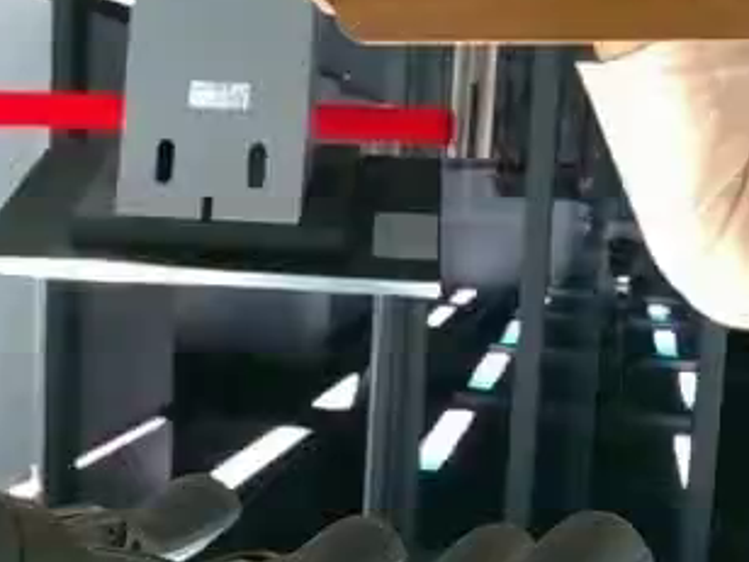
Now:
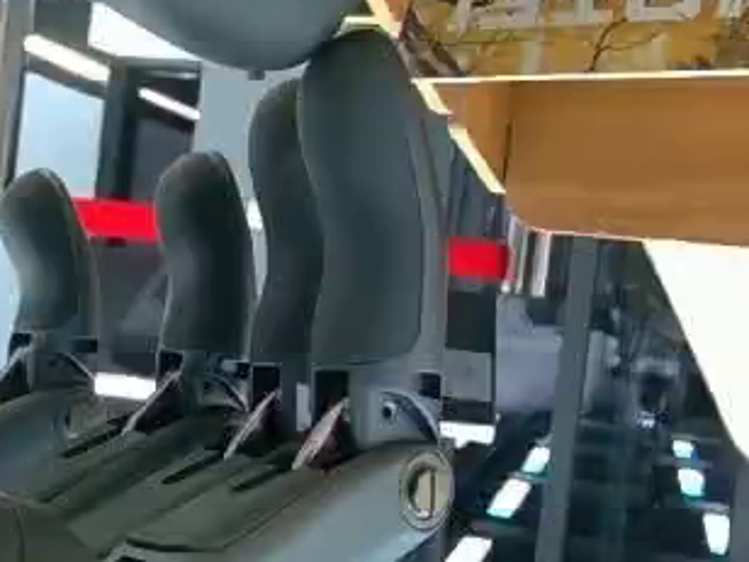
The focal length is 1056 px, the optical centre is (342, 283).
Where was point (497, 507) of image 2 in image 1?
[477, 380]
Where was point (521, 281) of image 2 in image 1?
[466, 145]
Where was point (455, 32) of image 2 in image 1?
out of view
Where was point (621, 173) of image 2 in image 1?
out of view
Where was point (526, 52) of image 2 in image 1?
out of view
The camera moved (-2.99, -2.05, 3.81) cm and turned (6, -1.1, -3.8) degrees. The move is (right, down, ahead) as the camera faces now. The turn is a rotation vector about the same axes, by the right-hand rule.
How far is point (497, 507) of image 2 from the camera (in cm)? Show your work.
Match in image 1: (477, 380)
Lens distortion: small
With the camera's turn undone = (477, 380) rotated by (-6, 1.1, 3.8) degrees = (489, 503)
Parallax in x = 489 − 497 = -8 px, too small to triangulate
Depth ≈ 358.3 cm
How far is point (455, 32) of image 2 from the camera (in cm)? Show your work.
Match in image 1: out of view, so can't triangulate
Depth ≈ 13.8 cm
